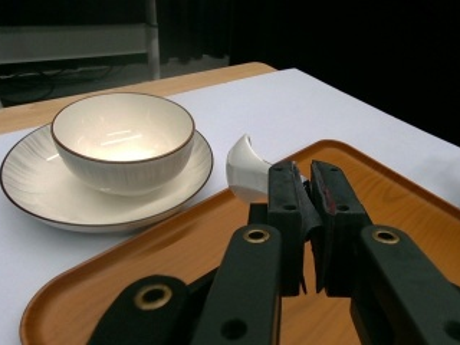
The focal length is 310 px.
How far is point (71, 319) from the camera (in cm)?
20.4
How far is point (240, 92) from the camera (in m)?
0.529
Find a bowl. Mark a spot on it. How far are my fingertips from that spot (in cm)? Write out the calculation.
Where the fingertips would meet: pixel (300, 190), depth ≈ 11.2 cm
Bowl: pixel (122, 132), depth ≈ 30.7 cm
Forward = object depth - fingertip depth = 30.7 - 11.2 = 19.5 cm
Right of the fingertips ≈ -15.7 cm
Down from the fingertips ≈ -4.5 cm
Total distance = √(forward² + right² + down²) = √(19.5² + (-15.7)² + (-4.5)²) = 25.4 cm
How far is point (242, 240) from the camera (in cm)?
6.9
